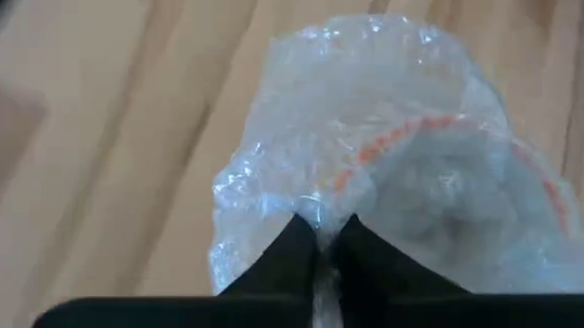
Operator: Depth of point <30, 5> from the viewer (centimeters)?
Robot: 21.0 cm
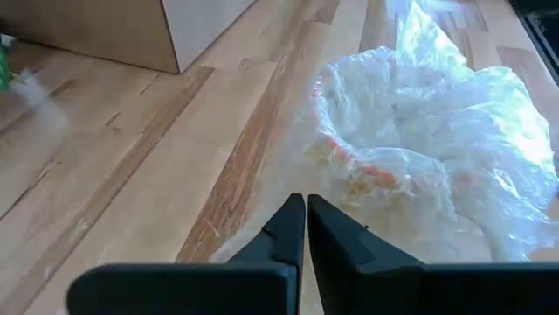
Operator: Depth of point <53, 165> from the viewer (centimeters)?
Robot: 23.9 cm
